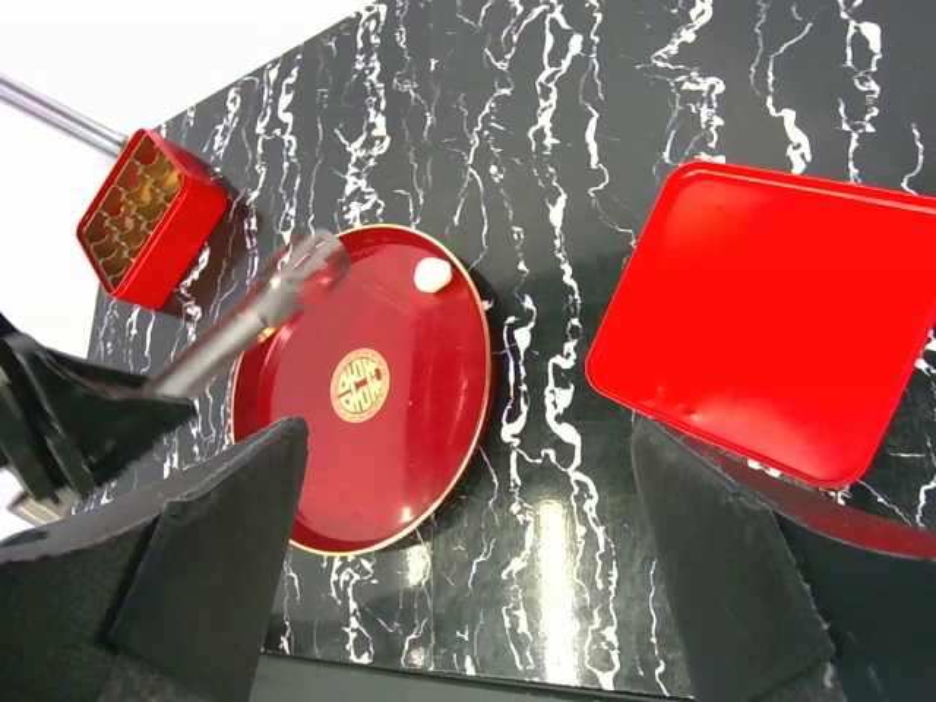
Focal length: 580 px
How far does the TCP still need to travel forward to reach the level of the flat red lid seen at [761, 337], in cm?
Approximately 17.1 centimeters

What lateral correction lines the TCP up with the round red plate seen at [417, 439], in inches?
1.8 inches to the left

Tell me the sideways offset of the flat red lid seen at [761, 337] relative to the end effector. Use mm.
192 millimeters to the right

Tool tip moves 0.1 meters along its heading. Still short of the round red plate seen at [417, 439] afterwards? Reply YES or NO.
YES

